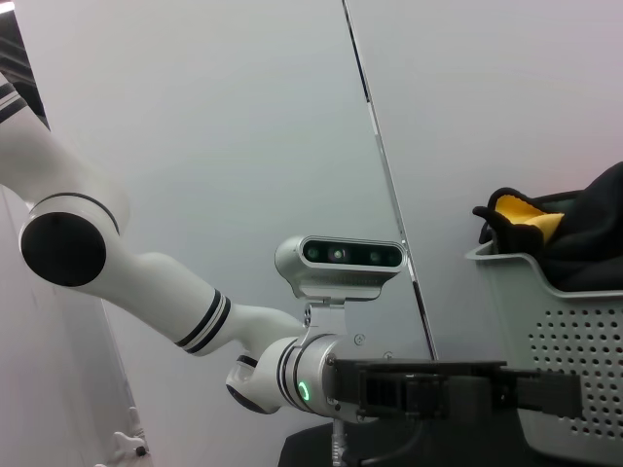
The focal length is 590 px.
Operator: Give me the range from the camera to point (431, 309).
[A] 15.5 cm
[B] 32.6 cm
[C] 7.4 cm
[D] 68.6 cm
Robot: D
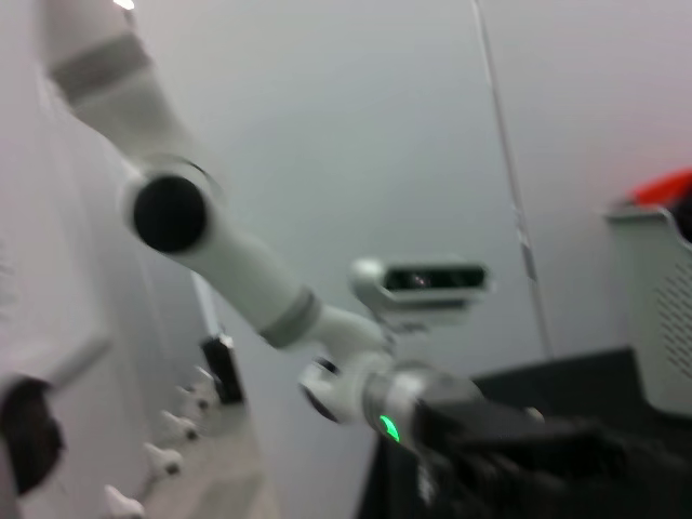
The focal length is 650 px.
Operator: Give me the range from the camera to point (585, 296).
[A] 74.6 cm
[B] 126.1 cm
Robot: A
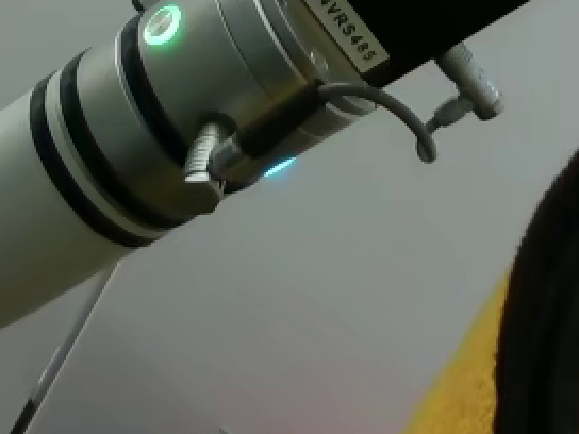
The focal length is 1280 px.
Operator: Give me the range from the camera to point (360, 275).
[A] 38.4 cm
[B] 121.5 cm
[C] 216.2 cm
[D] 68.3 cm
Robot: D
